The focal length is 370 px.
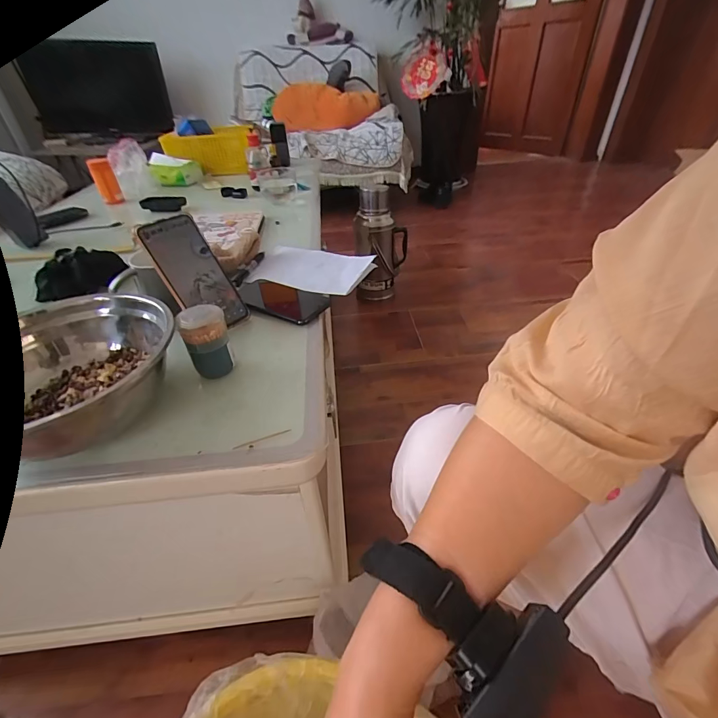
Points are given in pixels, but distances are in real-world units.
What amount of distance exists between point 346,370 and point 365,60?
198.1 centimetres

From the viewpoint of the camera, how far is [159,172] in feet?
3.889

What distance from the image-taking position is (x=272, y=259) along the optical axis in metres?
0.686

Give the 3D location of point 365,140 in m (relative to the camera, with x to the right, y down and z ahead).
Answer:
(0.036, -1.125, 1.918)

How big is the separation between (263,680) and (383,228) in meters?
1.178

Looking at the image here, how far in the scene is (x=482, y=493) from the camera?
228 mm

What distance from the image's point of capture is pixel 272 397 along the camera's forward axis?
15.87 inches

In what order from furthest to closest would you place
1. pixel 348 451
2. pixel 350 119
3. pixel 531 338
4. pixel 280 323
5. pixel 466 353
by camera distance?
pixel 350 119 > pixel 466 353 > pixel 348 451 > pixel 280 323 > pixel 531 338

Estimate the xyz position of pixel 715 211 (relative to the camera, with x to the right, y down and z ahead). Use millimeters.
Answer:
(154, -63, 160)

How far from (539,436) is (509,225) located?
1.968m

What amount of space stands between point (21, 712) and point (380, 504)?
64.2 cm

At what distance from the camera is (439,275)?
1577 mm

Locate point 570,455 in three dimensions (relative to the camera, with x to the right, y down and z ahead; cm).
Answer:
(13.0, 6.0, 22.9)

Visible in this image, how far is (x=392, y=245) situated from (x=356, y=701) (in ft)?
4.159

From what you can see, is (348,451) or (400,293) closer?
(348,451)

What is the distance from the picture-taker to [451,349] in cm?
119.9

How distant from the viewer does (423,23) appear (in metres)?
2.149

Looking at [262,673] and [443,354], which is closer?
[262,673]

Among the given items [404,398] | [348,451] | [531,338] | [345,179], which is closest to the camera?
[531,338]

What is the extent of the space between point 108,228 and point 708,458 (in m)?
1.090

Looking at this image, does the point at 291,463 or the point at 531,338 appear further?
the point at 291,463

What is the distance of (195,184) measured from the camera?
3.871 feet

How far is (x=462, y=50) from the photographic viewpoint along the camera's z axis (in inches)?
74.40
